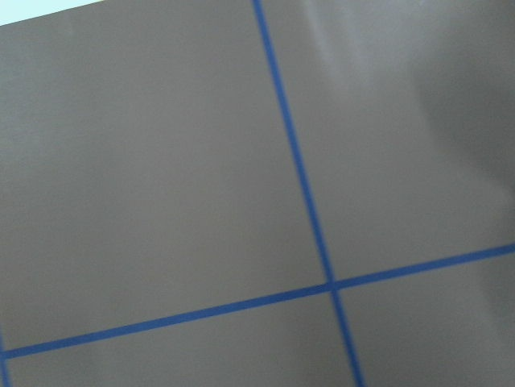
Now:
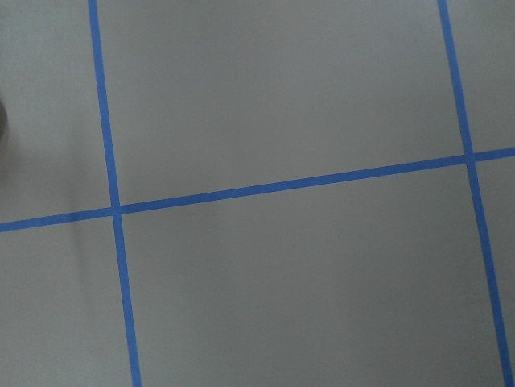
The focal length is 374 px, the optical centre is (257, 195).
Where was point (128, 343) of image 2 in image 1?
out of view
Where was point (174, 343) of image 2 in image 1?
out of view
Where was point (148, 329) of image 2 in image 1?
out of view
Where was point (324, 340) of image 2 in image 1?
out of view
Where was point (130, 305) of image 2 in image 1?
out of view
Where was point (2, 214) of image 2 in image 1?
out of view
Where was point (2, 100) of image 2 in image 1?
out of view
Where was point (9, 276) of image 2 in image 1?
out of view
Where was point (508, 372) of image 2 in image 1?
out of view
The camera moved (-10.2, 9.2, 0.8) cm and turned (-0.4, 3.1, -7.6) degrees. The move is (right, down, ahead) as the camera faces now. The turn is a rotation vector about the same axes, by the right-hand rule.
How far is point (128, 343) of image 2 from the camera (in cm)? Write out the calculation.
Same point in image 1: out of view, so can't triangulate
Depth ≈ 41.4 cm
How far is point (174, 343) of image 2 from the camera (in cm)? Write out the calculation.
Same point in image 1: out of view, so can't triangulate
Depth ≈ 41.3 cm
